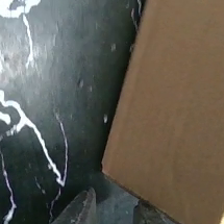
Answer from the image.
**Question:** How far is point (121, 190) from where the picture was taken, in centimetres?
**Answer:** About 15.9 cm.

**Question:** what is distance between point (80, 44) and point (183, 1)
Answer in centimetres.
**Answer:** About 3.2 cm.

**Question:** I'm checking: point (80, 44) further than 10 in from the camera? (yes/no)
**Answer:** No.

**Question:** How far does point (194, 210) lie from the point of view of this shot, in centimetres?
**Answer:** About 11.6 cm.

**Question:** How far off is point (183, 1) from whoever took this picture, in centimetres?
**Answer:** About 11.9 cm.

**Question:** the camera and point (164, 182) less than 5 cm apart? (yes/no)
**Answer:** No.

